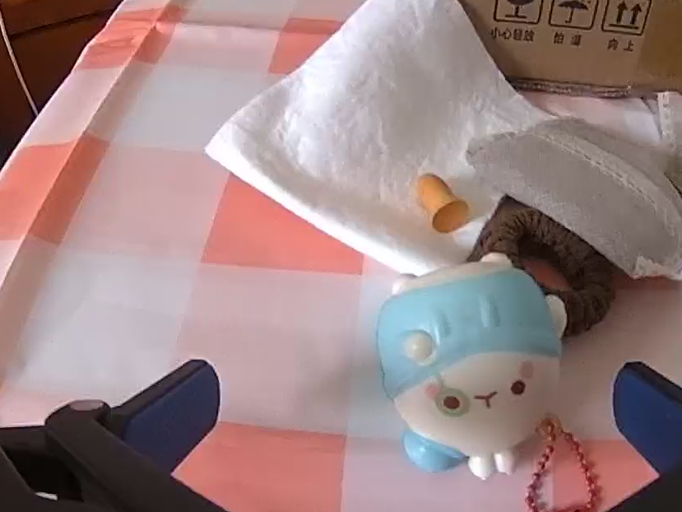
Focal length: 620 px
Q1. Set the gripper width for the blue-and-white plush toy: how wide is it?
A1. 0.04 meters

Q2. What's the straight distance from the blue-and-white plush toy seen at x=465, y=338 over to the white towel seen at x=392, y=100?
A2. 0.12 meters

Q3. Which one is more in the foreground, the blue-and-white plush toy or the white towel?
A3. The blue-and-white plush toy

